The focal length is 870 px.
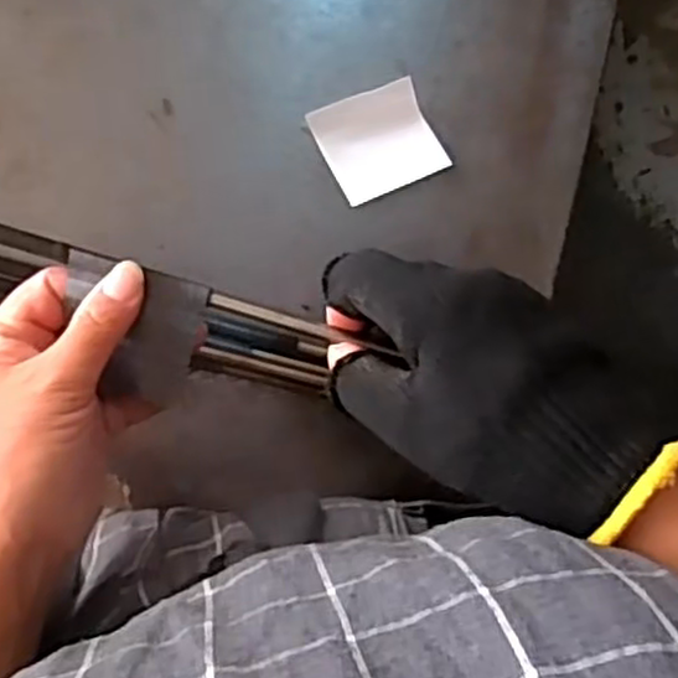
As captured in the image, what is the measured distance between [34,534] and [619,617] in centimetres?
21.1

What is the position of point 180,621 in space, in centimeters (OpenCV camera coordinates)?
(-5.0, 8.7, 28.5)

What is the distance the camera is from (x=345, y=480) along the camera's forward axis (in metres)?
0.44

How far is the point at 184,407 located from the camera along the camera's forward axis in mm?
437

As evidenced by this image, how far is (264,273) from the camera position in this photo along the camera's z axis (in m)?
0.44

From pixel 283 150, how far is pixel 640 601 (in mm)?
275

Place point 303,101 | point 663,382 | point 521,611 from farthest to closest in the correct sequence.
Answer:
point 663,382
point 303,101
point 521,611

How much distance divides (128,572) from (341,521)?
9.2 centimetres

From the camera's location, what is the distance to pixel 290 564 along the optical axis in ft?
1.00

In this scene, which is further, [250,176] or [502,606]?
[250,176]

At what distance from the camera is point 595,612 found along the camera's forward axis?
0.24m

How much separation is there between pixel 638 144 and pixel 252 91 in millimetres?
1103

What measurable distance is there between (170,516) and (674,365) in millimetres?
1164

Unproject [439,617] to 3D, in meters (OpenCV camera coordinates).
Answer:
(0.027, 0.074, 0.249)

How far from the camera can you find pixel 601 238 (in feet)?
4.48

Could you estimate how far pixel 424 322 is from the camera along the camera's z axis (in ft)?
1.04

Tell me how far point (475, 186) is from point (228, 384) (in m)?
0.16

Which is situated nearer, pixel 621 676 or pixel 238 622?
pixel 621 676

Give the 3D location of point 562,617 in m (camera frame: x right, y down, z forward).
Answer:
(0.057, 0.070, 0.237)

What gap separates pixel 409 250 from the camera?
1.454 feet

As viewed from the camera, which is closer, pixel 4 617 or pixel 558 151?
pixel 4 617

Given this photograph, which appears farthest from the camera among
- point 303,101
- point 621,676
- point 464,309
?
point 303,101

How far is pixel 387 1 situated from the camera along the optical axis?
0.43 meters
